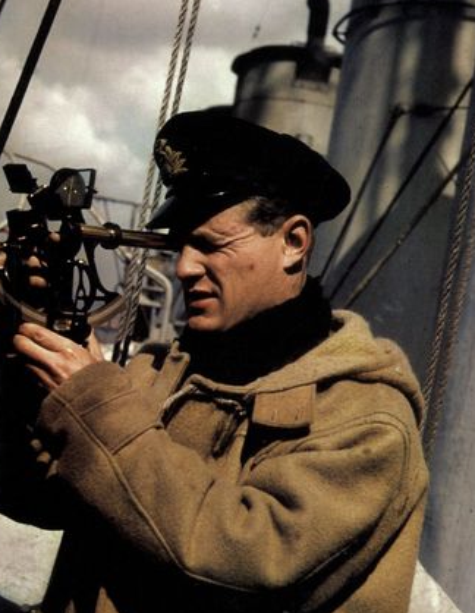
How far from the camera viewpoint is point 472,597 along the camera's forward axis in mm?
3209

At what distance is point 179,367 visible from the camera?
1.92m

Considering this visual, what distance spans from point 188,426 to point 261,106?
12.9m

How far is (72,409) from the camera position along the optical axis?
5.10 ft

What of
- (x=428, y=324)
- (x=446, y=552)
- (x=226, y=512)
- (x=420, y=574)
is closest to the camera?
(x=226, y=512)

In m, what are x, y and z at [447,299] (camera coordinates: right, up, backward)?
(0.80, 0.02, -3.41)

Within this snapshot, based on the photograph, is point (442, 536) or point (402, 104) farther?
point (402, 104)

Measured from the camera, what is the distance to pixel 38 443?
169cm

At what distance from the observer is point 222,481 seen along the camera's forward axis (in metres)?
1.58

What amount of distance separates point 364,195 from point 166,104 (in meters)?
4.89

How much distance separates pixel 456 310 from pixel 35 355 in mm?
2115

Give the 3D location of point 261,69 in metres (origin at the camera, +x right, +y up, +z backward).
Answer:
(0.38, 3.77, -14.35)

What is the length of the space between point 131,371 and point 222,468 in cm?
47

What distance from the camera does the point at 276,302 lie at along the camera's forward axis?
1.87m

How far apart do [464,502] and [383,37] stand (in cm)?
525

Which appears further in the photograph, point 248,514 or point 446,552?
point 446,552

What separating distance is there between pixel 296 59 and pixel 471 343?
11.3 meters

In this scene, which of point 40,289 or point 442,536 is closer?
point 40,289

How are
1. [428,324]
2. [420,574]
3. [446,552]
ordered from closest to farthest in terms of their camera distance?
[420,574] < [446,552] < [428,324]

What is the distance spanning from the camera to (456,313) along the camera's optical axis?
335 cm

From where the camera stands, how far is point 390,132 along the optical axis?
730cm

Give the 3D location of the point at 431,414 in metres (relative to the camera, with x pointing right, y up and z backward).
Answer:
(0.74, -0.41, -3.40)

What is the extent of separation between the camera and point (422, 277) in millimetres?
7025
